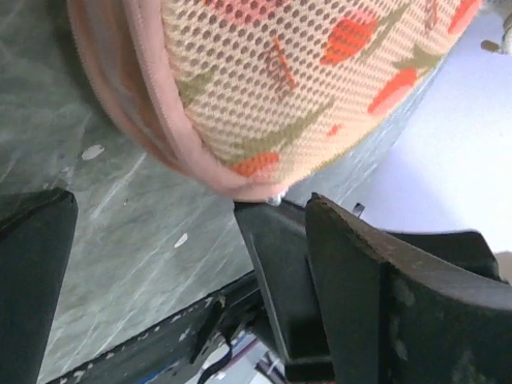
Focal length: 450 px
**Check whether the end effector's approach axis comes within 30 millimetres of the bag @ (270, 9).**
nope

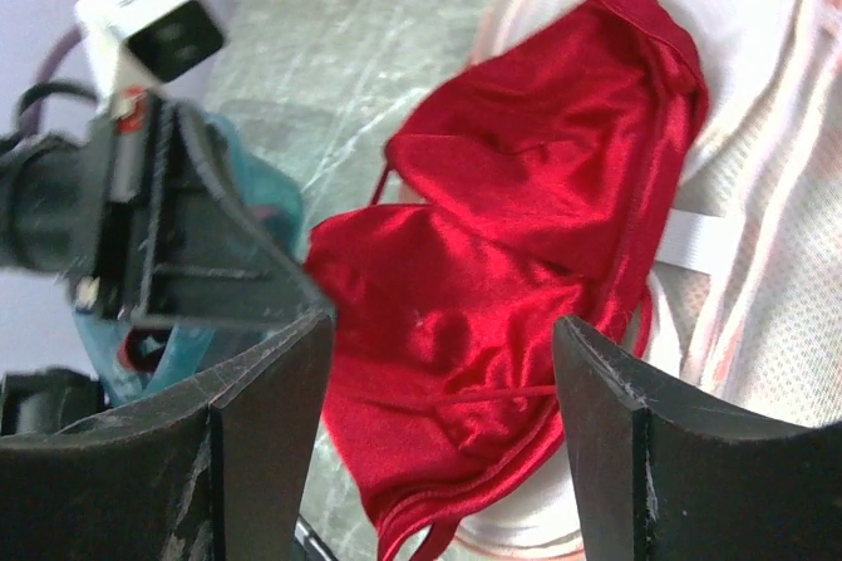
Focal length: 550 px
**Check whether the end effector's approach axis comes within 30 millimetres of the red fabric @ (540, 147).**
nope

